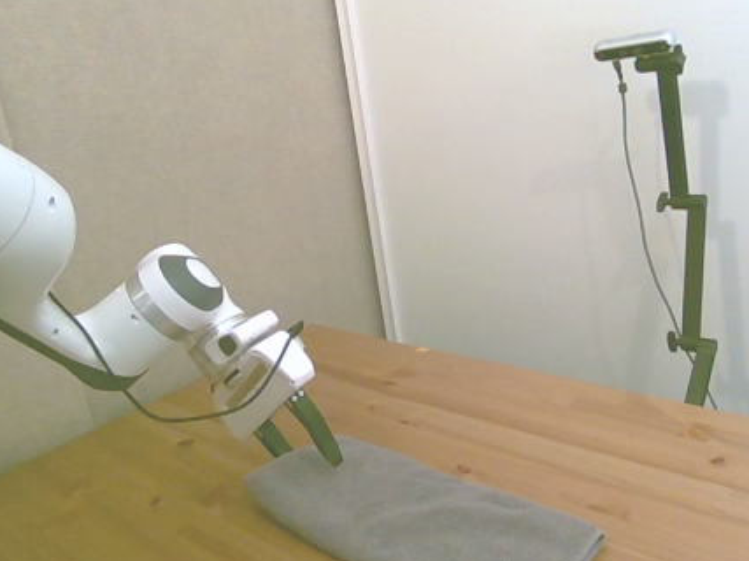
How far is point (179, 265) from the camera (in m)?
0.79
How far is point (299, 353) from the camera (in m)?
0.83
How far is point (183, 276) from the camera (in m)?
0.78
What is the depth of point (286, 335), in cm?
83.8
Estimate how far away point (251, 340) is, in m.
0.83
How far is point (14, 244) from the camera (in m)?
0.57
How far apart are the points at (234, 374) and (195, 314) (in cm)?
11.0
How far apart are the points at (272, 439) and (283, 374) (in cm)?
13.9
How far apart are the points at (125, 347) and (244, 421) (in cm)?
20.2
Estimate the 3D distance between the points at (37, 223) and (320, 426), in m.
0.40
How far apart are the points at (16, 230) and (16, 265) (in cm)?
3.6
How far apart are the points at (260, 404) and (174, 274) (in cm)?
20.2
